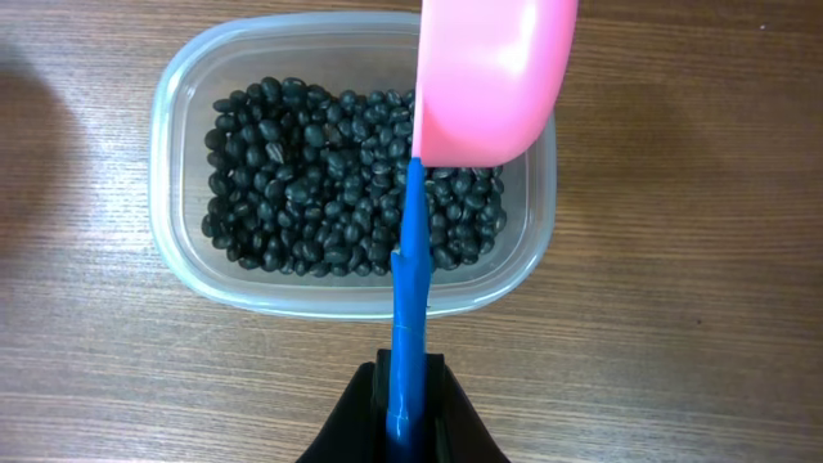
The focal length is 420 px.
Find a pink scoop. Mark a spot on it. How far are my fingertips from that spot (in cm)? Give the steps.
Where the fingertips would meet: pixel (406, 383), depth: about 9.5 cm
Pink scoop: pixel (495, 43), depth: about 10.5 cm
Ahead = object depth - fingertip depth = 10.5 - 9.5 = 1.0 cm
Right of the fingertips: about 2.3 cm
Down from the fingertips: about -8.2 cm
Total distance = sqrt(ahead^2 + right^2 + down^2) = sqrt(1.0^2 + 2.3^2 + (-8.2)^2) = 8.6 cm
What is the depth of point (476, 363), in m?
0.232
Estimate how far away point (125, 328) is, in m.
0.236
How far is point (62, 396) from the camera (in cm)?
23.5
